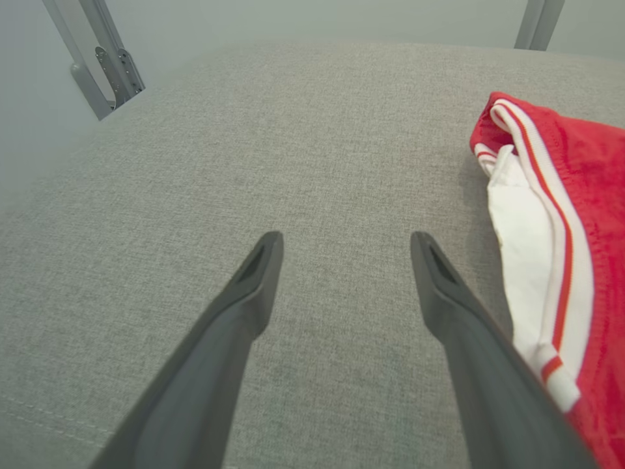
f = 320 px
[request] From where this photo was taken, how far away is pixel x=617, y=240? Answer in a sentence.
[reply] The camera sees pixel x=617, y=240 at a depth of 5.0 in.
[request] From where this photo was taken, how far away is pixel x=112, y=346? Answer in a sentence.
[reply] The camera sees pixel x=112, y=346 at a depth of 6.6 in.
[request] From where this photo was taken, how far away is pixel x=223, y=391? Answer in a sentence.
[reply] The camera sees pixel x=223, y=391 at a depth of 2.8 in.
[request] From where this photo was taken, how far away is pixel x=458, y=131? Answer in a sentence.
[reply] The camera sees pixel x=458, y=131 at a depth of 9.2 in.
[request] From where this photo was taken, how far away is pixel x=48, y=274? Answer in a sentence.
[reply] The camera sees pixel x=48, y=274 at a depth of 7.8 in.
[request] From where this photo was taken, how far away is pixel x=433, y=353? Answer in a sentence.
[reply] The camera sees pixel x=433, y=353 at a depth of 5.7 in.
